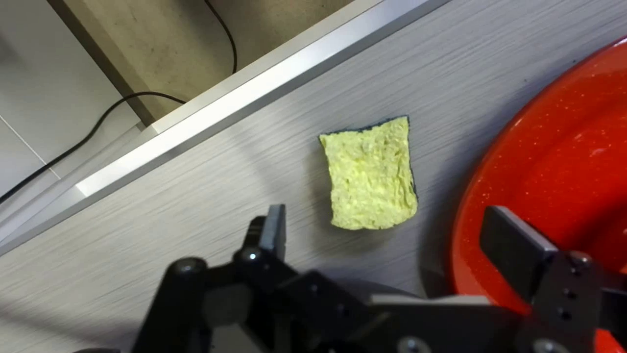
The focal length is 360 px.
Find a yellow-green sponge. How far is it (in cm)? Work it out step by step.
Location: (372, 177)
Edges: (363, 128), (378, 229)
Size in the image = sqrt((378 - 363)**2 + (229 - 128)**2) = 102 px
Real size ~ 6.4 cm
Depth = focal length * real size / size in the image = 360 * 6.4 / 102 = 22.6 cm
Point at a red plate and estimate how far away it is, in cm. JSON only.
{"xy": [553, 162], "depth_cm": 21.5}
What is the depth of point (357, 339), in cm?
7.5
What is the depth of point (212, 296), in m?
0.107
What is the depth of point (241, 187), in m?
0.237
